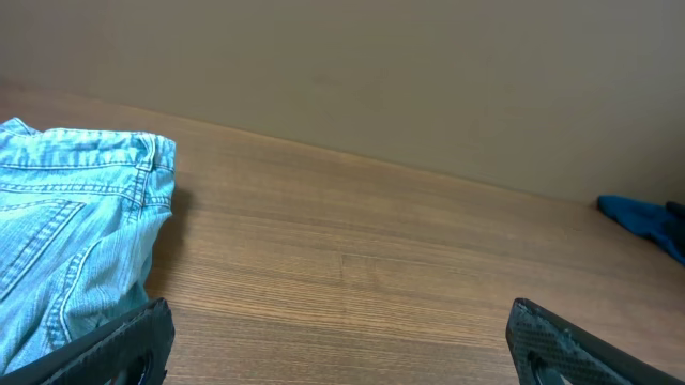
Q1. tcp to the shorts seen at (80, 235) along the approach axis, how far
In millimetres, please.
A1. Roughly 145 millimetres ahead of the tips.

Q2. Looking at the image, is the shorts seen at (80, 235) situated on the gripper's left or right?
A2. Confirmed: left.

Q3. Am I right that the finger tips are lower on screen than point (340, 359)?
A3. No.

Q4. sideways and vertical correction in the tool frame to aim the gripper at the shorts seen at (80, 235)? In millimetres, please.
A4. Shift 195 millimetres left and 69 millimetres down.

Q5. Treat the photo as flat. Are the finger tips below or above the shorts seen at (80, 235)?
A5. In the photo, the finger tips are below the shorts seen at (80, 235).

